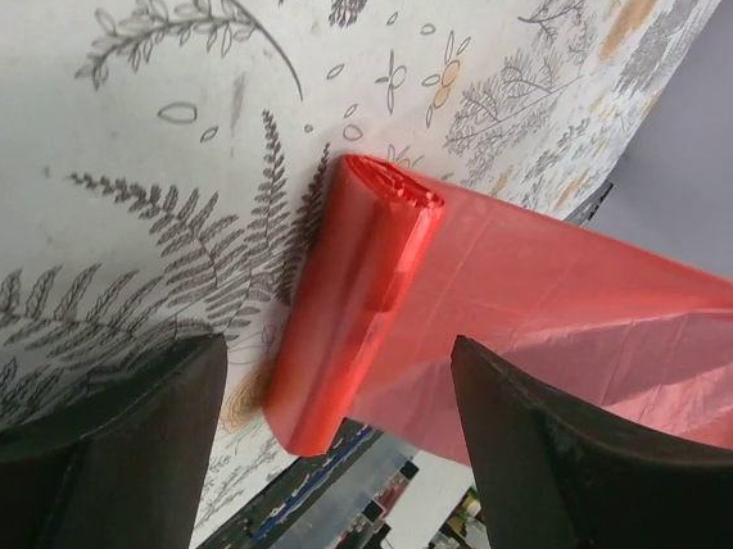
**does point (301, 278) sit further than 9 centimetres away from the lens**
yes

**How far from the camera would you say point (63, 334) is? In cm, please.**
10.0

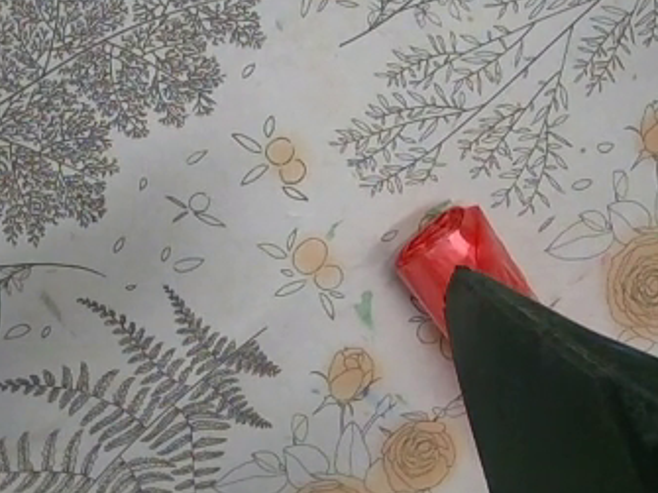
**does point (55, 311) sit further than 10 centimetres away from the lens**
yes

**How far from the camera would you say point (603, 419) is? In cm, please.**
9.6

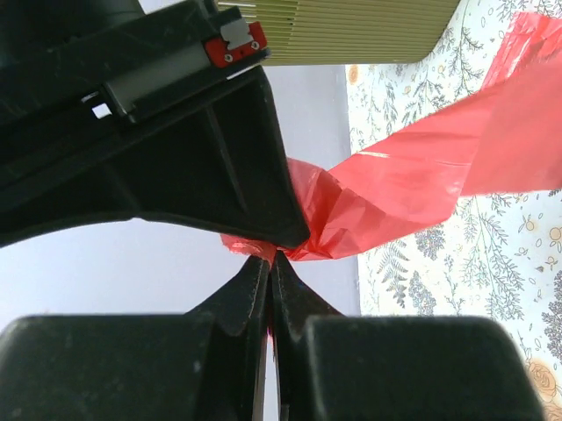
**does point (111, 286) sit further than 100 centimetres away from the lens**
no

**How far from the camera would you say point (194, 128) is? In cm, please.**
11.5

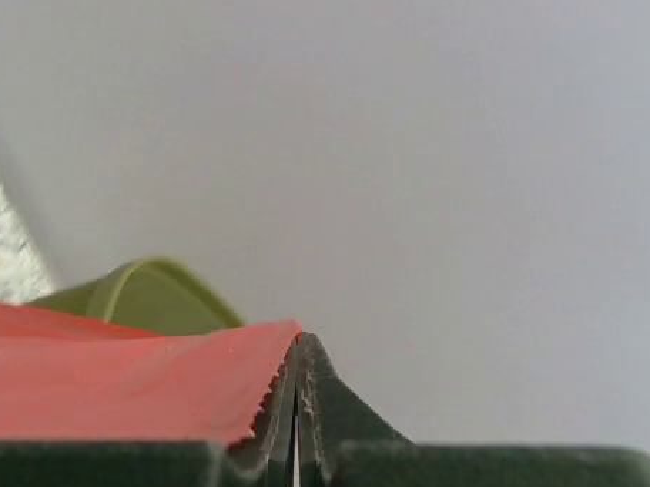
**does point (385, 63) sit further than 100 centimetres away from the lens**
no

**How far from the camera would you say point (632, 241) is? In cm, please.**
58.0

